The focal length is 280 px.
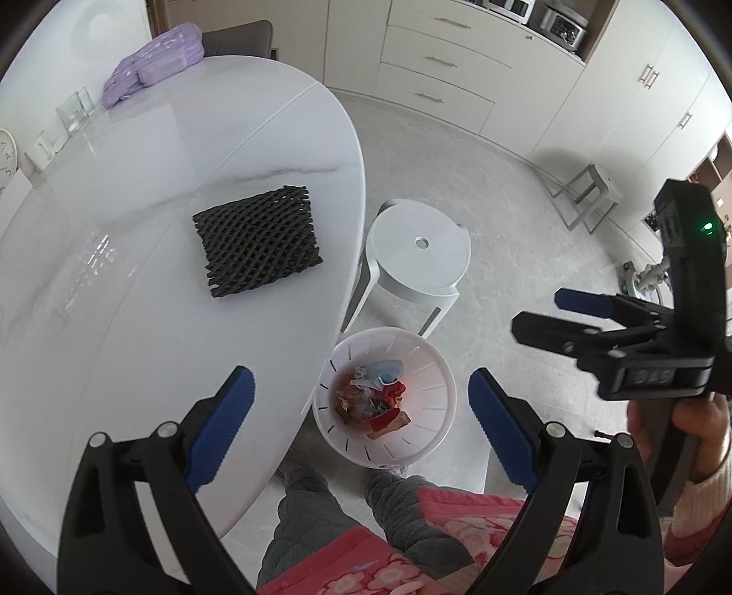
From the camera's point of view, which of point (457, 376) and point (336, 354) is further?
point (457, 376)

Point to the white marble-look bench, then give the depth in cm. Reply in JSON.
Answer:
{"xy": [137, 284], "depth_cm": 24.7}

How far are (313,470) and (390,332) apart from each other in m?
0.602

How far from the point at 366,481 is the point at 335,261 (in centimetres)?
85.4

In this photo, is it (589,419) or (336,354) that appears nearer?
(336,354)

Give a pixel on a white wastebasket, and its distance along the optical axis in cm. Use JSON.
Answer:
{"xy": [433, 394], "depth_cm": 52.4}

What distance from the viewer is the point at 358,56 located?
135.5 cm

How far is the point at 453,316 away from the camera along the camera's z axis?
1.099 metres

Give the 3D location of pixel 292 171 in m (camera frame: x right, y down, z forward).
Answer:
(-0.087, -0.162, 0.328)

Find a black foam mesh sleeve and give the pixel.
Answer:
(256,240)

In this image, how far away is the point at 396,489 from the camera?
61.5cm

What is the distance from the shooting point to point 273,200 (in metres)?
0.276

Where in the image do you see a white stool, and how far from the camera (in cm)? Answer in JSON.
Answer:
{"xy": [419, 250], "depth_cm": 68.4}

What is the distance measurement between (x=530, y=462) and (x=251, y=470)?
226 mm

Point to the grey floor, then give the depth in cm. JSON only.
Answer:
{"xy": [503, 192], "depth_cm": 144.8}

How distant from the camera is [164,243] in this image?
27.0cm

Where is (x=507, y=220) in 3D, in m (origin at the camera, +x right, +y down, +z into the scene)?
(0.808, -0.427, 1.358)

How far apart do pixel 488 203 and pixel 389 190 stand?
572 mm

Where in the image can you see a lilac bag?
(153,62)

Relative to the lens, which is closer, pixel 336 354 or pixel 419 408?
pixel 336 354

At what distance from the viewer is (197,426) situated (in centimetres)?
6.8

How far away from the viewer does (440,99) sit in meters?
1.480

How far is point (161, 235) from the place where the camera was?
27.4 cm
